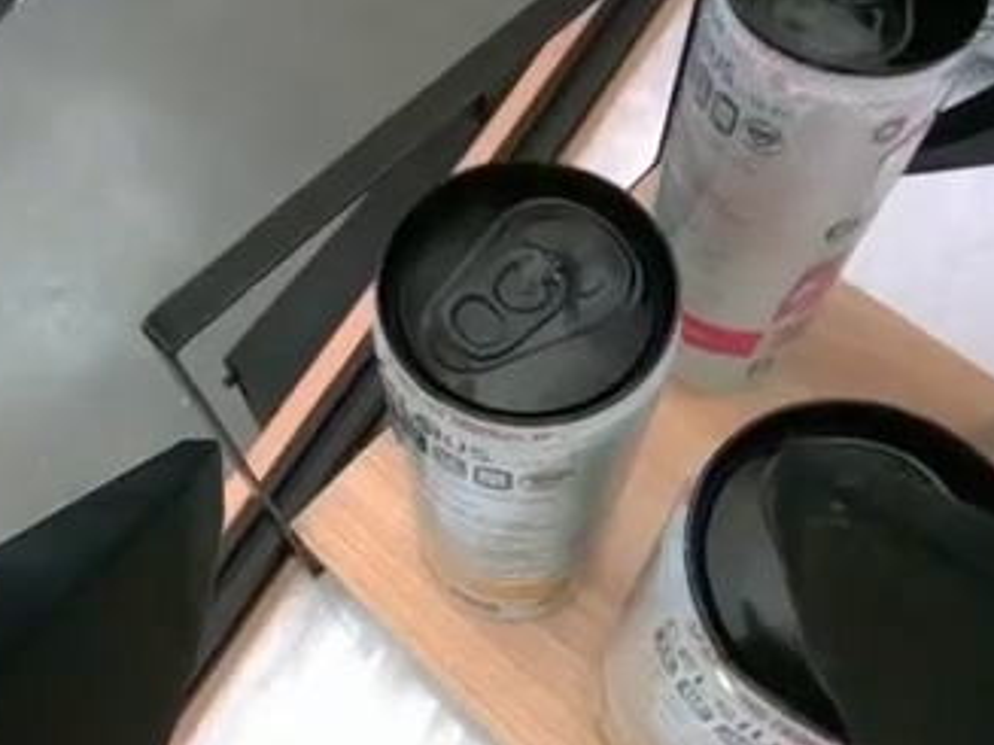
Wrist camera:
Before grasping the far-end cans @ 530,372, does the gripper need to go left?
no

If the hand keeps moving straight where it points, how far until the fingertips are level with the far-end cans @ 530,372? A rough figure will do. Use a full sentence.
Looking down the gripper's axis, the fingertips are behind the far-end cans @ 530,372 by 6 cm.

